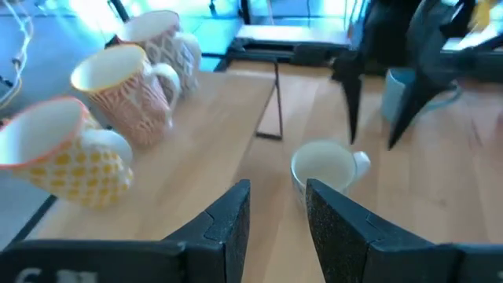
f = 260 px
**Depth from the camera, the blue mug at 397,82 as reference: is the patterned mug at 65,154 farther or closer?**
Closer.

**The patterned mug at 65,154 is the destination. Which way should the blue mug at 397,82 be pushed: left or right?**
Left.

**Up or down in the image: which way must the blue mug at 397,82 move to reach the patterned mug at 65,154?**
Down.

